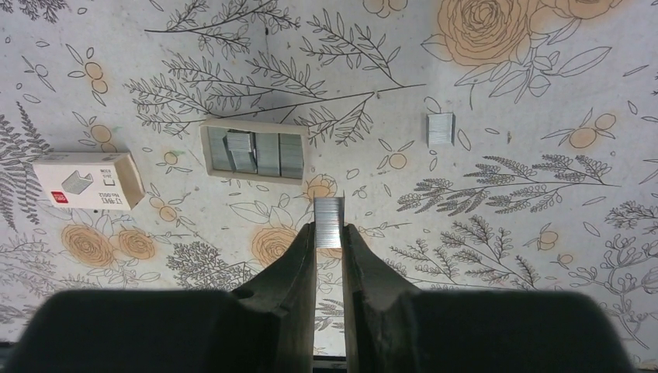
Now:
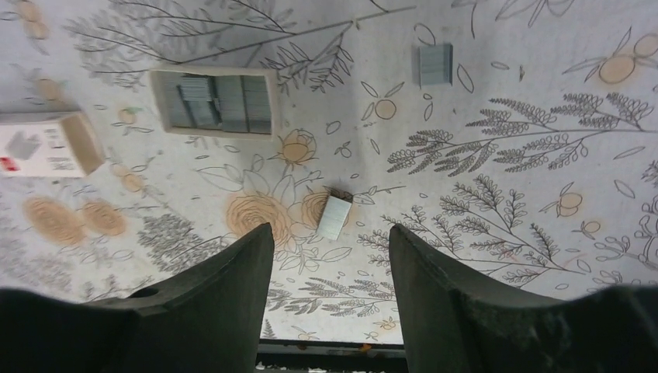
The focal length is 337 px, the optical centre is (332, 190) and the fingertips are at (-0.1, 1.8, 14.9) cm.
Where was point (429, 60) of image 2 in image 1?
[435, 124]
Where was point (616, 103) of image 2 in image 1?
[583, 163]
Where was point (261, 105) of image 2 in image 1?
[293, 155]
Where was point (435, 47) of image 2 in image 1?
[440, 114]
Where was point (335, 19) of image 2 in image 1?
[360, 90]
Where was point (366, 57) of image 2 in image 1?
[384, 120]
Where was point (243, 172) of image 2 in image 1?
[270, 207]
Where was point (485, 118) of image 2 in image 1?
[479, 170]
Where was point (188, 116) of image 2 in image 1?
[230, 162]
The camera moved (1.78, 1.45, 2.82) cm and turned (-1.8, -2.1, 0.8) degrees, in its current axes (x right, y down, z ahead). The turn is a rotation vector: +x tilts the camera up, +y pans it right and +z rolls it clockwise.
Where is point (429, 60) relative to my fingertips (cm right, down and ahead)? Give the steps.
Same point in image 1: (435, 124)
Lens distortion: small
Without the rotation = (435, 124) rotated by (1.8, 2.1, -0.8) degrees = (448, 111)
Shift in y = 111 − 60 = 51 px
Pixels from centre = 111 − 190 = -79 px
Depth = (focal length × move down − pixels from centre × move ahead) ÷ shift = (337 × 1.45 − (-79) × 2.82) ÷ 51 = (488.65 − (-222.78)) ÷ 51 = 711.43 ÷ 51 = 13.9 cm
Right of the camera = (x − centre x) × depth ÷ focal length = (429 − 332) × 13.9 ÷ 337 = 4.0 cm
Down from the camera = (y − centre y) × depth ÷ focal length = (60 − 190) × 13.9 ÷ 337 = -5.4 cm
Offset = (right, down, depth) − fingertips = (4.0, -5.4, 13.9) − (-0.1, 1.8, 14.9) = (4.1, -7.2, -1.0) cm
If I closed now, would that point be between the fingertips? no
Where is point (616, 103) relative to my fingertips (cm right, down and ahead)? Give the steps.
Same point in image 1: (583, 163)
Lens distortion: small
Without the rotation = (583, 163) rotated by (1.8, 2.1, -0.8) degrees = (603, 148)
Shift in y = 148 − 103 = 45 px
Pixels from centre = 148 − 190 = -42 px
Depth = (focal length × move down − pixels from centre × move ahead) ÷ shift = (337 × 1.45 − (-42) × 2.82) ÷ 45 = (488.65 − (-118.44)) ÷ 45 = 607.09 ÷ 45 = 13.5 cm
Right of the camera ≈ 11.6 cm
Down from the camera ≈ -3.5 cm
Offset = (right, down, depth) − fingertips = (11.6, -3.5, 13.5) − (-0.1, 1.8, 14.9) = (11.7, -5.3, -1.4) cm
If I closed now, would that point be between the fingertips? no
